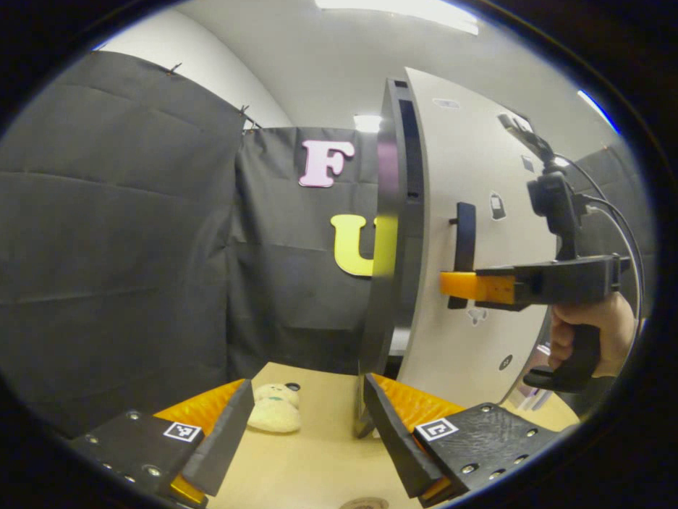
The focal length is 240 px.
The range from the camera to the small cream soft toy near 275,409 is 47.2 centimeters.
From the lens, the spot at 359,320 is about 102.7 centimeters away.
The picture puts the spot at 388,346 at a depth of 39.9 centimeters.
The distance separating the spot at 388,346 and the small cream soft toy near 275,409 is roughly 38.3 centimeters.
